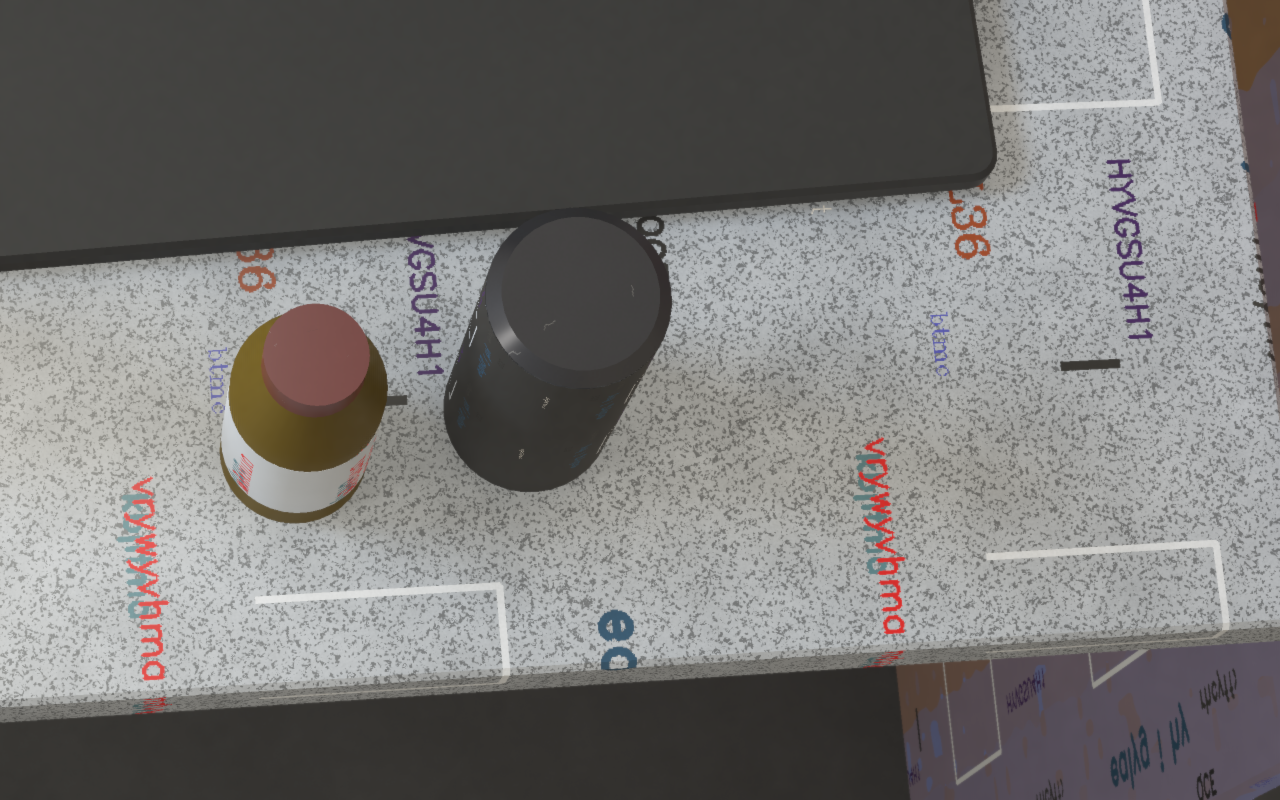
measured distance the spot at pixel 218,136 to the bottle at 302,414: 0.5 ft
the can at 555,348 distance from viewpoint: 3.5 ft
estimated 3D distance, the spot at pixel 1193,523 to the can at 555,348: 0.9 ft
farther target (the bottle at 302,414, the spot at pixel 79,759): The spot at pixel 79,759
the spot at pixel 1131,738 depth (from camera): 5.4 ft
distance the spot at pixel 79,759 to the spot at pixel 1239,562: 3.1 ft
